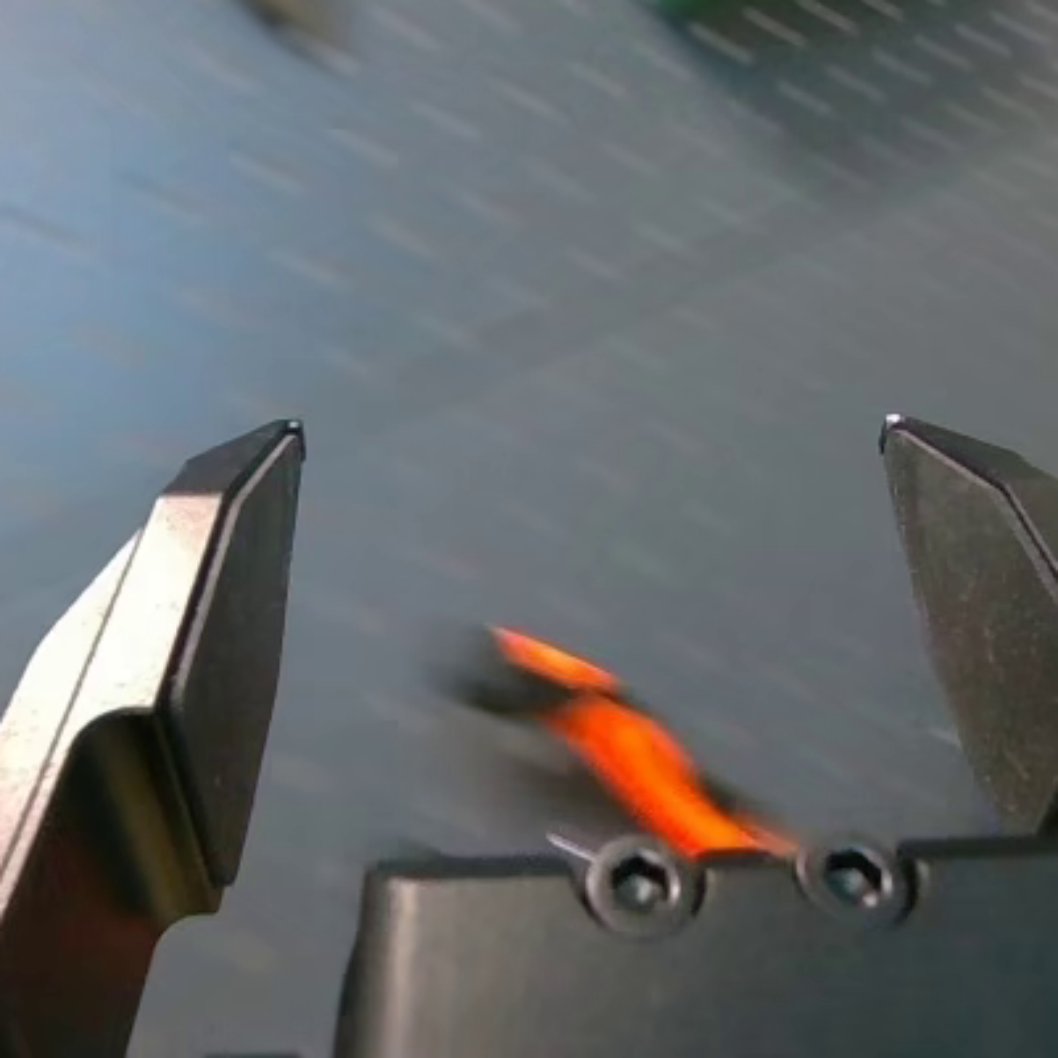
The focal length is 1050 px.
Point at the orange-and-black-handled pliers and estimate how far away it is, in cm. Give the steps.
Position in the image: (523, 676)
Edges: (602, 788), (653, 717)
Size in the image = √((653 - 602)² + (788 - 717)²) = 87 px
True size ≈ 2.1 cm
Depth = focal length × true size / size in the image = 1050 × 2.1 / 87 = 25.3 cm
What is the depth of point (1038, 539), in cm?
9.5
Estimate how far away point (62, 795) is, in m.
0.070
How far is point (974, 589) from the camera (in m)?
0.105
